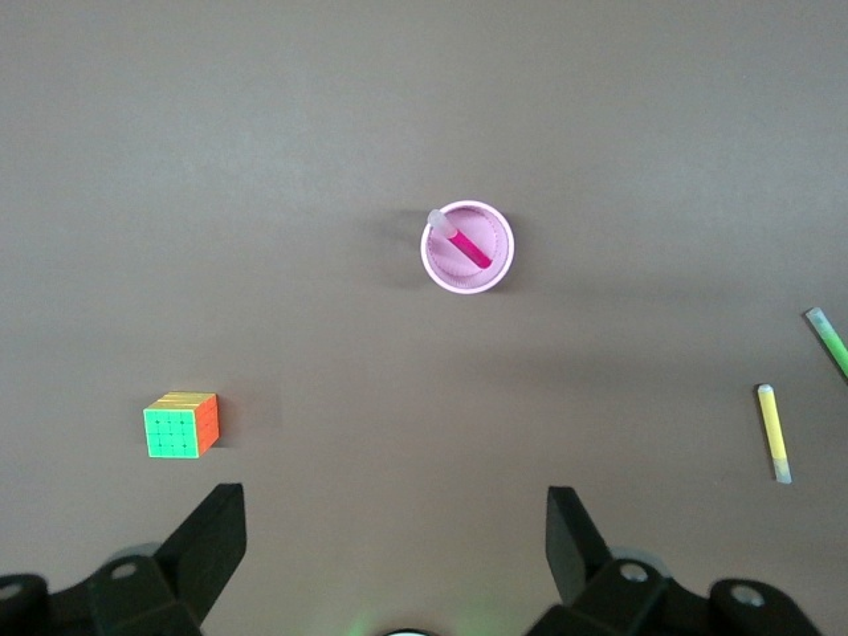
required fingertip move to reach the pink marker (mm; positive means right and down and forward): 19, -131, 325
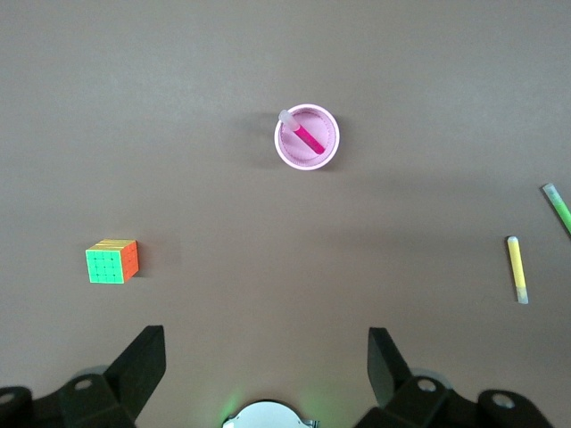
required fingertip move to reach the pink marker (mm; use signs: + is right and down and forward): 8, -168, 311
